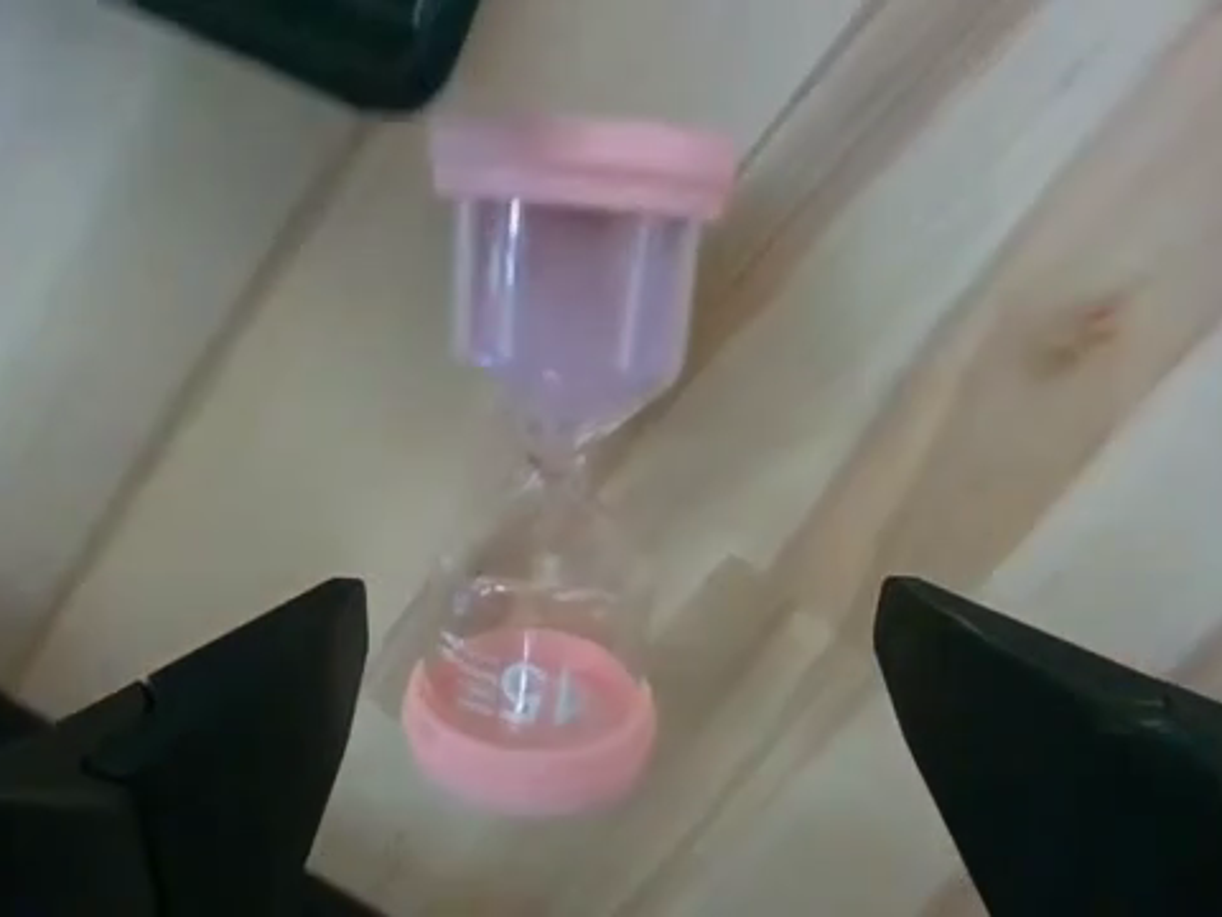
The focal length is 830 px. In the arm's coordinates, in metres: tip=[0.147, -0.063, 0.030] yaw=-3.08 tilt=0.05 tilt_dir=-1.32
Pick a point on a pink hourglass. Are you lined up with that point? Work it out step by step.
Pink hourglass: at (551, 459)
Where the gripper would land: (610, 496)
Offset right in the image ≈ -0.011 m
Offset up in the image ≈ 0.007 m
Image right, in the arm's axes = (cos(yaw), sin(yaw)) = (cos(-3.08), sin(-3.08)) = (-0.998, -0.062)
Image up, in the arm's axes = (-sin(yaw), cos(yaw)) = (0.062, -0.998)
Move = offset right × image right + offset up × image up = -0.011 × (-0.998, -0.062) + 0.007 × (0.062, -0.998) = (0.011, -0.006) m
New position = tip + move = (0.147, -0.063) + (0.011, -0.006) = (0.158, -0.069) m
Length of the move = √(0.011² + (-0.006)²) = 0.013 m
Lined up (within 0.02 m)? 0.013 < 0.02, so yes
